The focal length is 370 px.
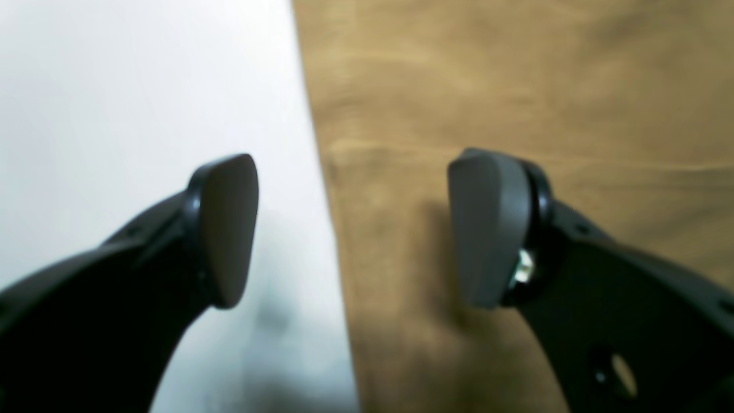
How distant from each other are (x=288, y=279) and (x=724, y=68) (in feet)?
0.674

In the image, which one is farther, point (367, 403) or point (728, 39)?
point (367, 403)

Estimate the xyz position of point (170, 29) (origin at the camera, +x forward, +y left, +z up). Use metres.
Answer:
(0.158, 0.086, 0.077)

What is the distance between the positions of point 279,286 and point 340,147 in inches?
2.99

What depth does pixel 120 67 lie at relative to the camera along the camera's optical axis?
0.163 meters

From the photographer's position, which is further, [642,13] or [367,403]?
[367,403]

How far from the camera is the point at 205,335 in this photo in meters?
0.195

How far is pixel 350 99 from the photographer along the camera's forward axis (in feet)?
0.520

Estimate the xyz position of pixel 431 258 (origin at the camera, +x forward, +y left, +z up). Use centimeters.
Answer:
(17.2, -3.0, -2.4)

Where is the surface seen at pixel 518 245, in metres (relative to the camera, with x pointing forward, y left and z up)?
(0.081, -0.033, -0.009)

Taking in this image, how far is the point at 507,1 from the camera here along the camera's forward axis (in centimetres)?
14.4

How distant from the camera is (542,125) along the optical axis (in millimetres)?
153

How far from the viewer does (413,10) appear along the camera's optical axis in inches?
5.85

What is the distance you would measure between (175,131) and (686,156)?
222 millimetres

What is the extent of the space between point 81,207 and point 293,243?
0.108 metres

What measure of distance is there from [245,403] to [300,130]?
0.152 m

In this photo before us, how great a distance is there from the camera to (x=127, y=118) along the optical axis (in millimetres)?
168

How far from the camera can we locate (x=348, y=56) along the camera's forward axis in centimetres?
15.5

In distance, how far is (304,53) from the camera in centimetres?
15.5

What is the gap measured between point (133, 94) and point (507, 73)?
0.541ft
